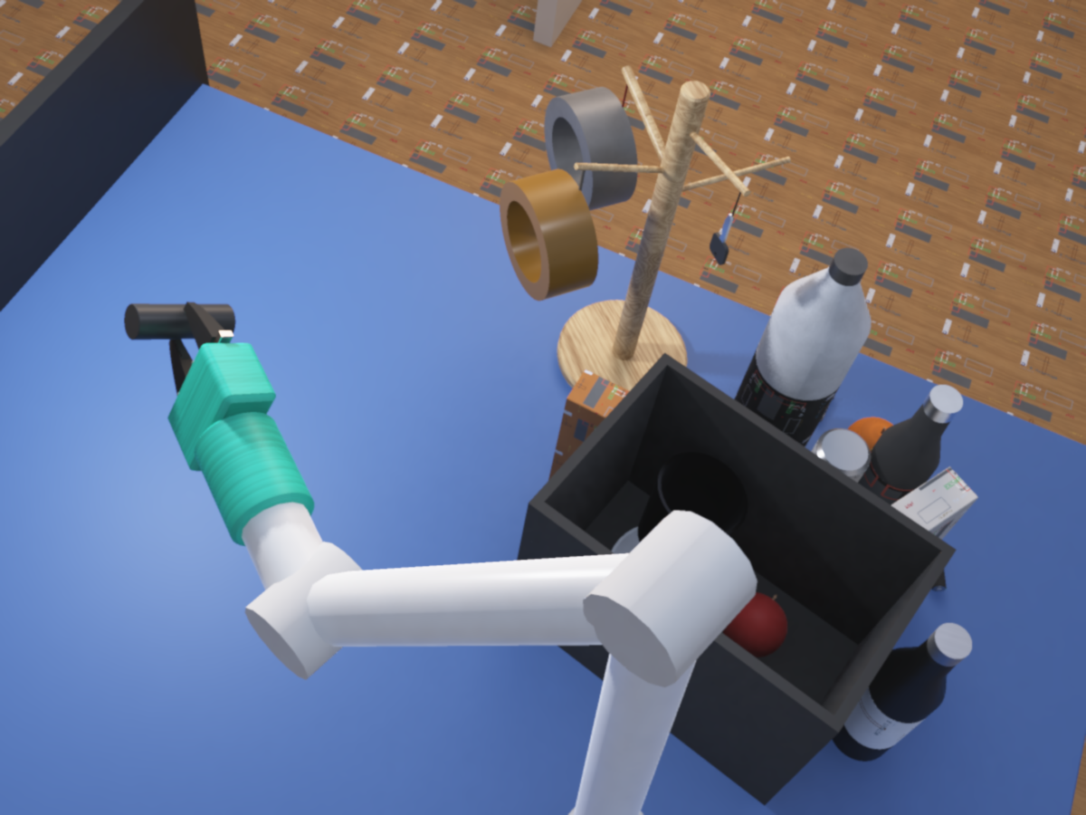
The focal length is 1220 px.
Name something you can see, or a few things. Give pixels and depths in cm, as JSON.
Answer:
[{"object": "cylinder", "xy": [170, 321], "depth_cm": 88.8}]

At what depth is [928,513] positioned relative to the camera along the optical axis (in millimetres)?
1097

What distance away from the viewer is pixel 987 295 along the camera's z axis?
248.9cm

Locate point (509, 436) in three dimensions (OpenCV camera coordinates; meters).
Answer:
(-0.035, 0.031, 1.291)

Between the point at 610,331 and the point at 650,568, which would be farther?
the point at 610,331

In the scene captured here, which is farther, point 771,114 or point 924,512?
point 771,114

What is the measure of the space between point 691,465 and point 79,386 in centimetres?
64.0

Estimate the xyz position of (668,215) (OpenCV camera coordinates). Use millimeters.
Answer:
(117, -178, 1139)

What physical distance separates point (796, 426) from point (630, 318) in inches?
8.14

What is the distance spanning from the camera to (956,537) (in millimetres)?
1282

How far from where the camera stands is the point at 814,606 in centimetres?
120.6

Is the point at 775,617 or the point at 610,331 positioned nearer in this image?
the point at 775,617

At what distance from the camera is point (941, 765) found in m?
1.150

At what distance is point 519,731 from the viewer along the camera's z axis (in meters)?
1.126

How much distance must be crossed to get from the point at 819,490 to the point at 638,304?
0.293m

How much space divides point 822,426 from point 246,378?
2.342 feet

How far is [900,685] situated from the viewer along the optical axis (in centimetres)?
101.9

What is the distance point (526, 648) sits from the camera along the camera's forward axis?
1.168 m
